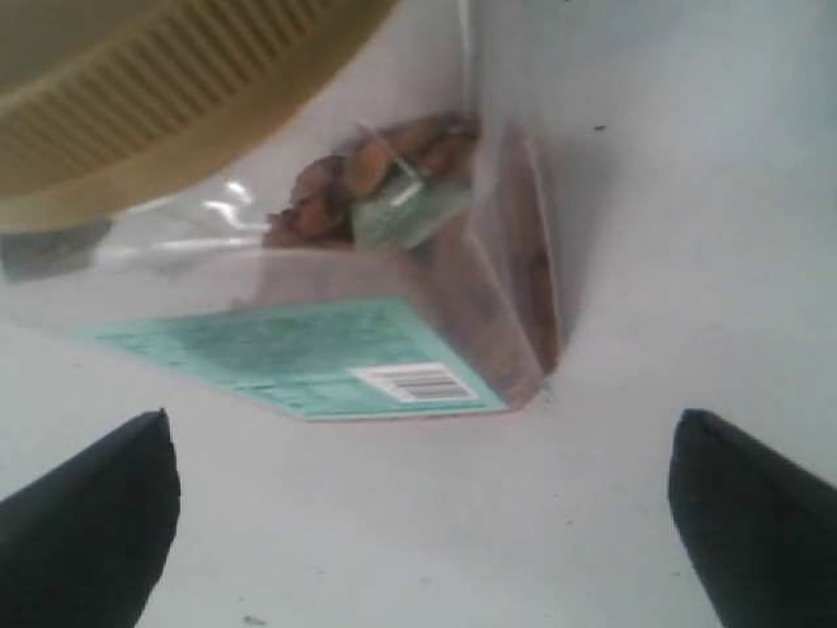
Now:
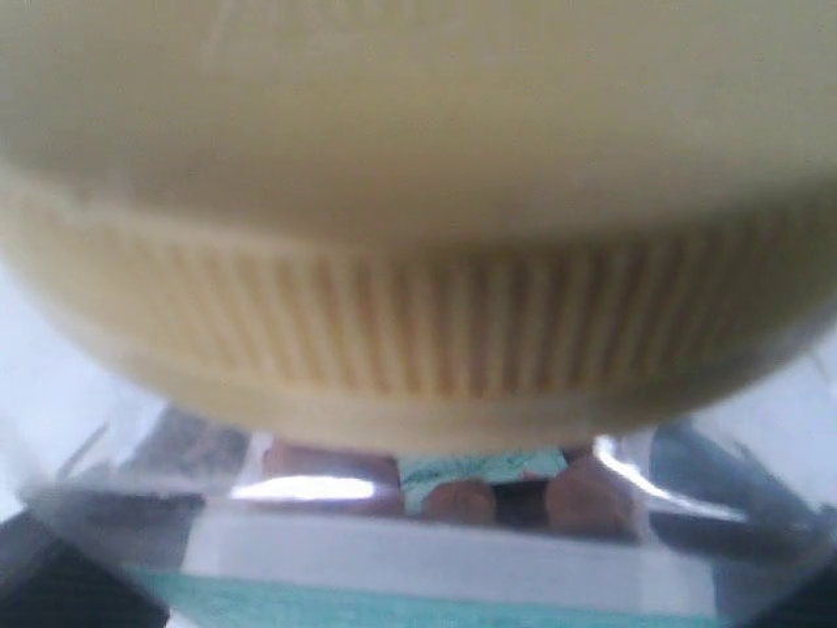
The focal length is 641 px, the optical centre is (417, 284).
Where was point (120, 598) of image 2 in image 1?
on the gripper
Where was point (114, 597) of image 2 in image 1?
on the gripper
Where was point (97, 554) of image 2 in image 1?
on the gripper
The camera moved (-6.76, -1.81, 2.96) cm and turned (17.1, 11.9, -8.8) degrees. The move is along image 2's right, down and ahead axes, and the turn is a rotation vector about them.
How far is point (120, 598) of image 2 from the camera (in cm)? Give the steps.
Match in image 1: it moves with the camera, so can't triangulate
Estimated depth ≈ 9.2 cm
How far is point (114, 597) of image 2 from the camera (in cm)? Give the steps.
Match in image 1: it moves with the camera, so can't triangulate
Estimated depth ≈ 9.0 cm
